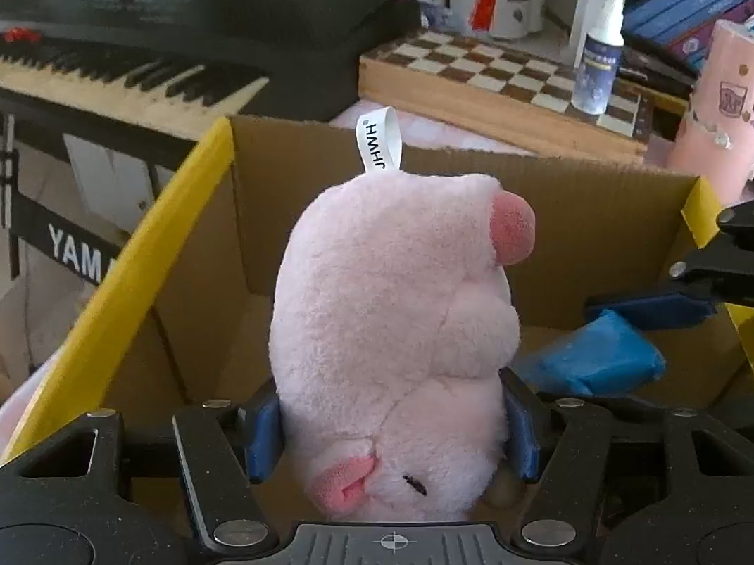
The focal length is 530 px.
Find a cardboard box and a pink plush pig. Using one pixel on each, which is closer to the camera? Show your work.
Cardboard box: at (591, 246), depth ≈ 25.3 cm
Pink plush pig: at (394, 331), depth ≈ 11.6 cm
Comparison: 11.6 < 25.3
Closer to the camera: pink plush pig
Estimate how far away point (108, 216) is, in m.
1.23
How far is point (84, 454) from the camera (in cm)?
7.7
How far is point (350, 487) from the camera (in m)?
0.11
